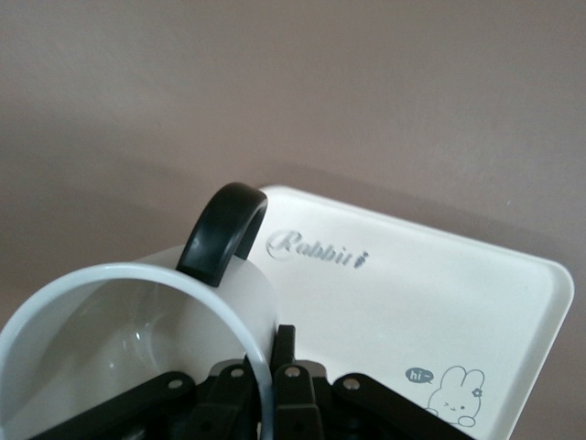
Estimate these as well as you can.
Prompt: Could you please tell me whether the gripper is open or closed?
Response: The gripper looks closed on the cup's rim.

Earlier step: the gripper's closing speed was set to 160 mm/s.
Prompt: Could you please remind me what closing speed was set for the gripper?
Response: 160 mm/s.

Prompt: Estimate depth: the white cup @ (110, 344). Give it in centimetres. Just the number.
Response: 17.6

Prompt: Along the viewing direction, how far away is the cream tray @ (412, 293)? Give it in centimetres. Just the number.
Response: 31.9

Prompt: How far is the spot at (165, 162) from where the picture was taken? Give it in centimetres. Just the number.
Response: 28.7

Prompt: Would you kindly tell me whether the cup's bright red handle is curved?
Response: It is curved, but black, not red.

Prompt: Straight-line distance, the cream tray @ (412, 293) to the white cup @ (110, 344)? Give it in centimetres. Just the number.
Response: 24.4

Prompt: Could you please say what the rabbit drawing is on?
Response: On the white tray.

